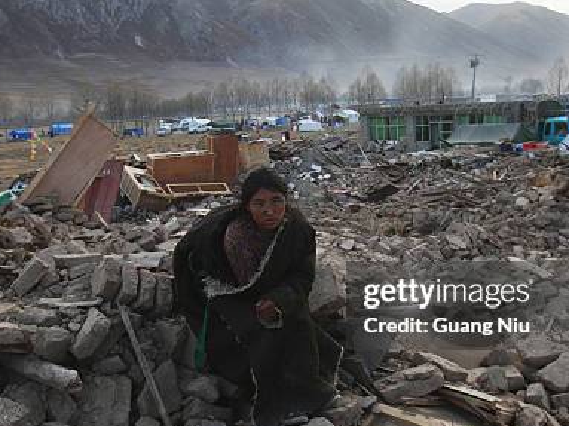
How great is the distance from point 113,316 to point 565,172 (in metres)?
13.8

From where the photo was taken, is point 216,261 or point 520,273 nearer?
point 216,261

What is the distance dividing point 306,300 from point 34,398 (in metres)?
1.67

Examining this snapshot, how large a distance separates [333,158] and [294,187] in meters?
6.52

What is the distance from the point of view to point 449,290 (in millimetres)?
8019

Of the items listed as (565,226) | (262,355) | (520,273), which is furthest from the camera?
(565,226)

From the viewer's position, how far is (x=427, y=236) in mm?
11535

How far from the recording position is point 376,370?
4366 millimetres

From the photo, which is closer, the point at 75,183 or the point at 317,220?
the point at 75,183

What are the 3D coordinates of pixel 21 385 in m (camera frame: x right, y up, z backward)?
(-1.52, -1.00, -3.59)

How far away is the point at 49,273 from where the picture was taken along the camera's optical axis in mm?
4430

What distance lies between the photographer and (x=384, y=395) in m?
3.97

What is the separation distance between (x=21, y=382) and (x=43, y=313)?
428 millimetres

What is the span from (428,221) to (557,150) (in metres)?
9.27

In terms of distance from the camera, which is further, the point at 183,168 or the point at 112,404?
the point at 183,168

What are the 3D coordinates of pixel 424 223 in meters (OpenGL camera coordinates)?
(2.76, -0.20, -12.47)

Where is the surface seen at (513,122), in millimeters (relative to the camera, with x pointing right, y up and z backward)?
(10785, 4281, -29827)

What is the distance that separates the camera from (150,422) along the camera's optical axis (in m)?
3.58

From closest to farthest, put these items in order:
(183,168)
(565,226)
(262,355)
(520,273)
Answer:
(262,355) < (520,273) < (565,226) < (183,168)

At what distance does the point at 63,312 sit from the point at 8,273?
1.06m

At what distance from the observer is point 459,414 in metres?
3.98

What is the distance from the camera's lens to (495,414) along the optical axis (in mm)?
3918

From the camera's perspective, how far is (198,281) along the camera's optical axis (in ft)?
12.7
